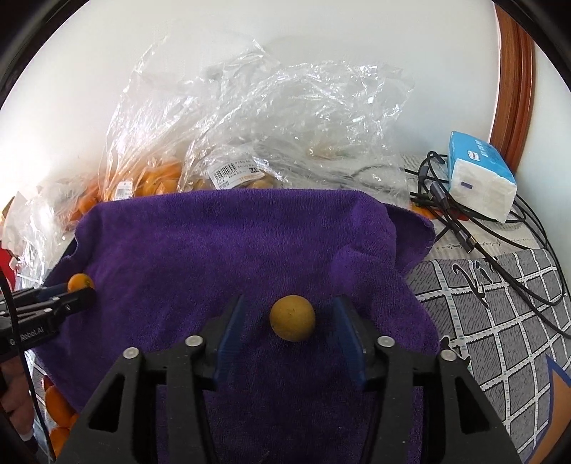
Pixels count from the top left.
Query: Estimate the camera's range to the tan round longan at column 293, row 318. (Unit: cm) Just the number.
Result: 11
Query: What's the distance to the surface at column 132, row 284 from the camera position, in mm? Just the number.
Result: 160
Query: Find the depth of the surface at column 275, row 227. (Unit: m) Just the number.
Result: 0.18
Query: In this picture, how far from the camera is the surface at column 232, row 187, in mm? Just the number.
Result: 206
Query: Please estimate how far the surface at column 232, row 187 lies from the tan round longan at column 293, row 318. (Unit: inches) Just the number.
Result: 6
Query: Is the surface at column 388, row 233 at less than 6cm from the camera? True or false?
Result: false
